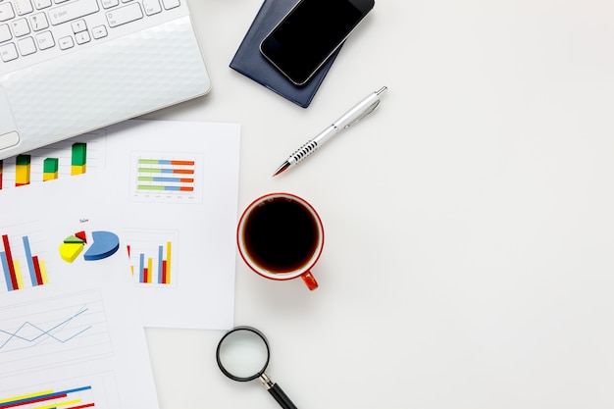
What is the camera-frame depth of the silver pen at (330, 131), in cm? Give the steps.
Edges: (272, 176), (387, 89)
Physical size across the view: about 19.2 cm
Size in the image = sqrt((387 - 272)^2 + (176 - 89)^2) = 144 px
Focal length: about 550 px
Depth = focal length * physical size / size in the image = 550 * 19.2 / 144 = 73.3 cm
